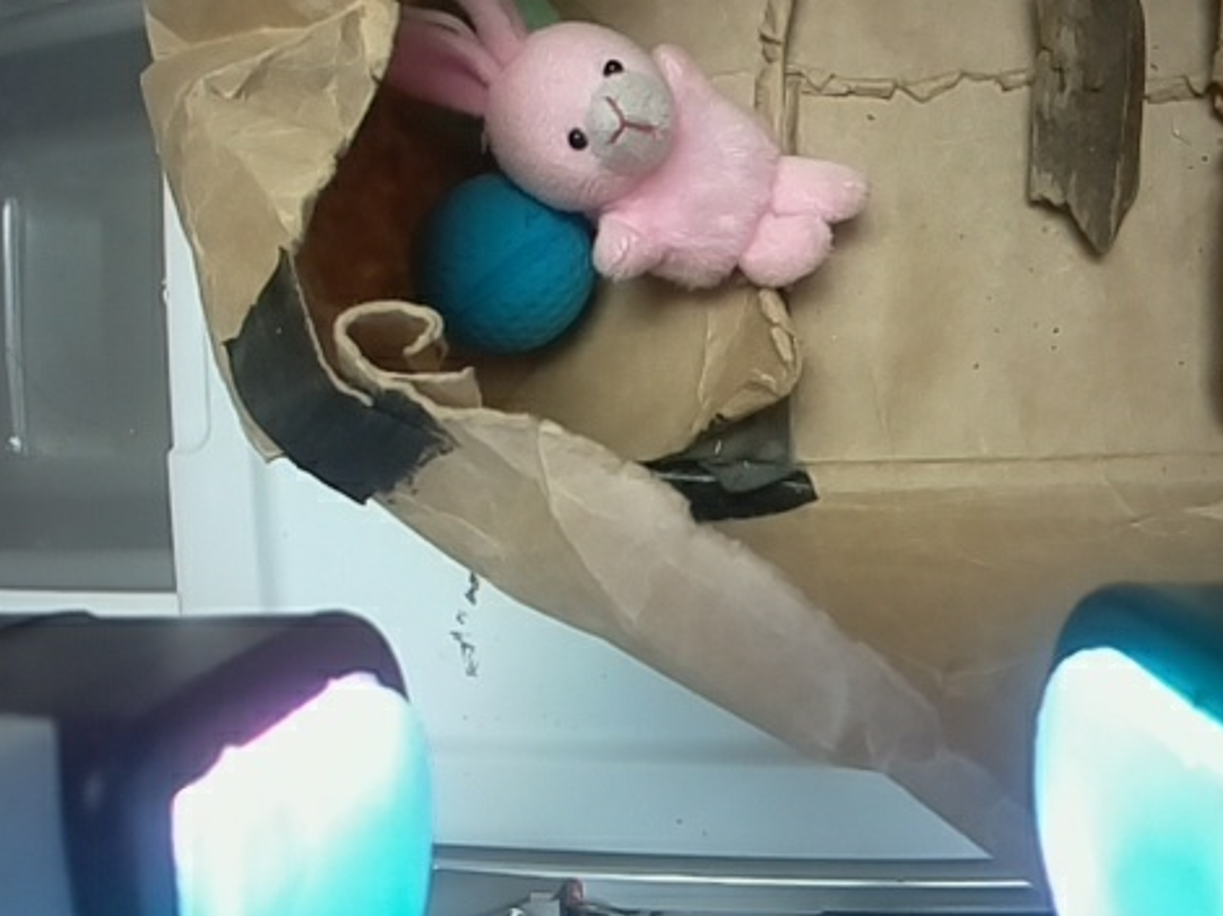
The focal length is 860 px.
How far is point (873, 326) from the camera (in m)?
0.208
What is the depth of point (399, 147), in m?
0.179
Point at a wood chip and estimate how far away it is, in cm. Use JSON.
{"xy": [1091, 84], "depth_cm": 18.9}
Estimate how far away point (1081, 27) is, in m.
0.190
